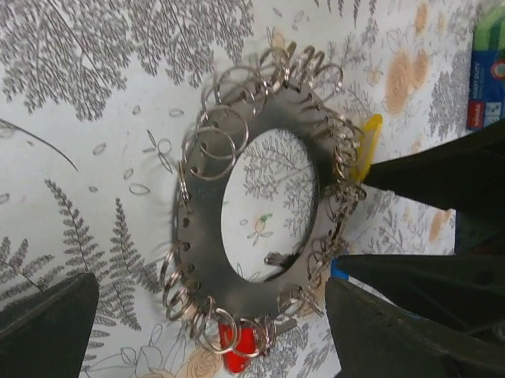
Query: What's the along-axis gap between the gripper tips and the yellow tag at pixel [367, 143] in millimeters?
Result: 145
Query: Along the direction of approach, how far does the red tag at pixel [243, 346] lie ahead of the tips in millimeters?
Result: 16
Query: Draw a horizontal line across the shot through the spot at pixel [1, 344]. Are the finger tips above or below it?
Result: above
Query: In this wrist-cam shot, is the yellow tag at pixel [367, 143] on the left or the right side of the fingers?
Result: right
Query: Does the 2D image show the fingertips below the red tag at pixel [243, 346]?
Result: no
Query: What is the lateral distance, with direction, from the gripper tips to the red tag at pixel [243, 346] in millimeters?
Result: right by 19
